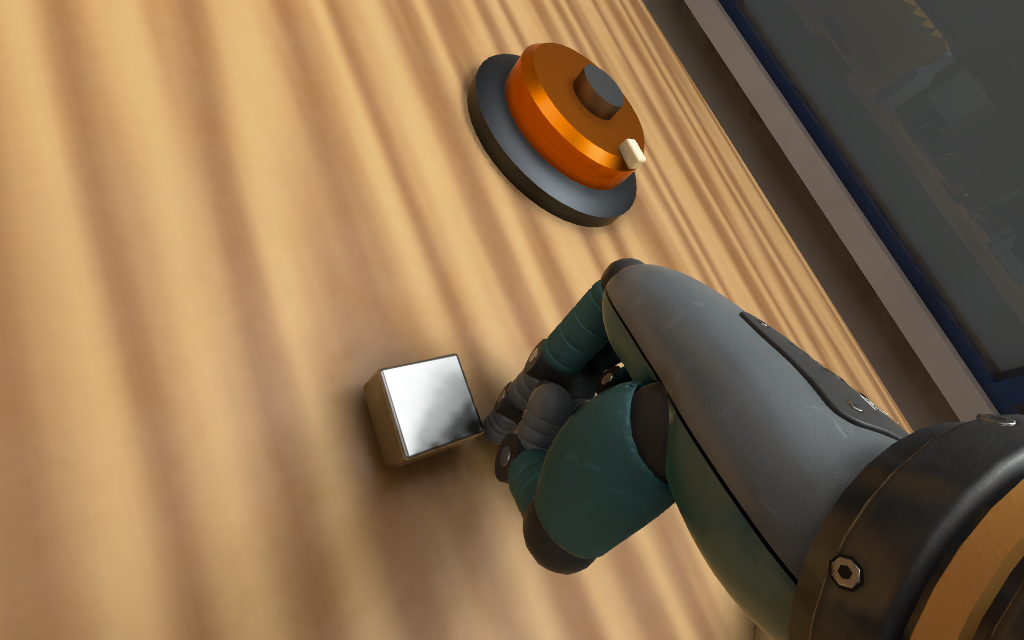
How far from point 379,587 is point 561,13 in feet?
1.704

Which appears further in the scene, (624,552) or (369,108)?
(369,108)

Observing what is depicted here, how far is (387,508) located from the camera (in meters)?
0.162

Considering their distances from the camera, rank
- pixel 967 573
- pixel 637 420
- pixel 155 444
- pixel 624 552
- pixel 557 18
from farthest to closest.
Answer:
pixel 557 18, pixel 624 552, pixel 155 444, pixel 637 420, pixel 967 573

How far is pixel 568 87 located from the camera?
29.1cm

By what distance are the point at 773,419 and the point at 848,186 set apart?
171.3 cm

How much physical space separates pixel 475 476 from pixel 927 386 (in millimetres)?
1828

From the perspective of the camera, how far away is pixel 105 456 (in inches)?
4.99

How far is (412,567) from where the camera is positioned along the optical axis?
158mm

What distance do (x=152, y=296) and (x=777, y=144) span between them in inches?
75.64

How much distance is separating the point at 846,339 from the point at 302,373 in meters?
0.578

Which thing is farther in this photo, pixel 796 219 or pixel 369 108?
pixel 796 219

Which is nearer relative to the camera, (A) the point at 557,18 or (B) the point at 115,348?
(B) the point at 115,348

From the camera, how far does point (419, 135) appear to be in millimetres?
257

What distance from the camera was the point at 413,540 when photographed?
16.2 cm

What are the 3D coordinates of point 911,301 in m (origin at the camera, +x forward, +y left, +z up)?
(1.266, -1.154, 0.053)

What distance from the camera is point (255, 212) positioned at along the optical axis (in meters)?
0.183

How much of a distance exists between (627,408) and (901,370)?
1.857 meters

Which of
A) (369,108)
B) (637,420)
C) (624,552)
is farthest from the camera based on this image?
(369,108)

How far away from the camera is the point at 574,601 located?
0.613ft

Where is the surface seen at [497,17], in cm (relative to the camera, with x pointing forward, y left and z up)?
(37.3, 1.2, 25.8)

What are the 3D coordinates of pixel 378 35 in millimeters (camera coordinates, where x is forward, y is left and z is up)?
(276, 84, 179)

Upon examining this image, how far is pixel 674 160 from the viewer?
1.487ft
